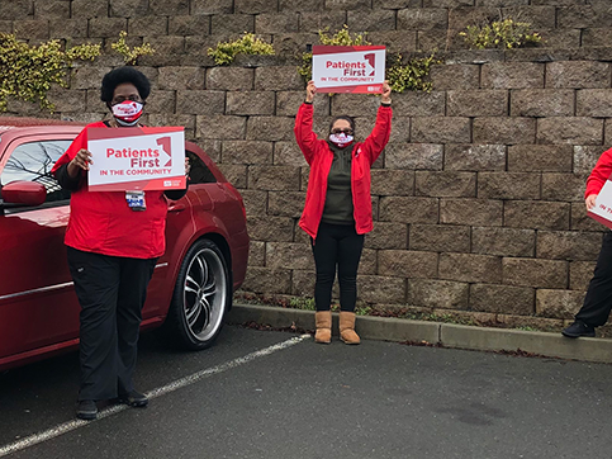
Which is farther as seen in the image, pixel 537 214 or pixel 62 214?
pixel 537 214

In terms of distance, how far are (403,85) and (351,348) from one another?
96.1 inches

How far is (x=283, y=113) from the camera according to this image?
9.97m

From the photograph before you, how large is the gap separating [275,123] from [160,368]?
3413mm

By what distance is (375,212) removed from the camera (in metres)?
9.68

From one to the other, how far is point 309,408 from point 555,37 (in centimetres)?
433

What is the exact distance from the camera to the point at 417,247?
957 cm

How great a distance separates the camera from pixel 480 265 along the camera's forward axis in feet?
30.8

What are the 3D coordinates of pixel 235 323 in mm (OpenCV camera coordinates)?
(-592, 782, 9283)

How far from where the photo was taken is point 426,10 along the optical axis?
31.5ft

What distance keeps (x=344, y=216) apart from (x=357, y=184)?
259 millimetres

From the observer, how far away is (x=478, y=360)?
821 centimetres

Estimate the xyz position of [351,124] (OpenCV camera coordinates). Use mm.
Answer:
(341, -799, 8633)

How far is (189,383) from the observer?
6.83 m

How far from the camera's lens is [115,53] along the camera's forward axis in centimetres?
1055

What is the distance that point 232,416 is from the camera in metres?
6.08

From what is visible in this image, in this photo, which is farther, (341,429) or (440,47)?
(440,47)

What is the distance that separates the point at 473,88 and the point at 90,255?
4.53 meters

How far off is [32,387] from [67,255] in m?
1.01

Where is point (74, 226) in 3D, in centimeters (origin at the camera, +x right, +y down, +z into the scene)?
(-125, -2, 596)

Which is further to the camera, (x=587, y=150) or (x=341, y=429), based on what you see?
(x=587, y=150)
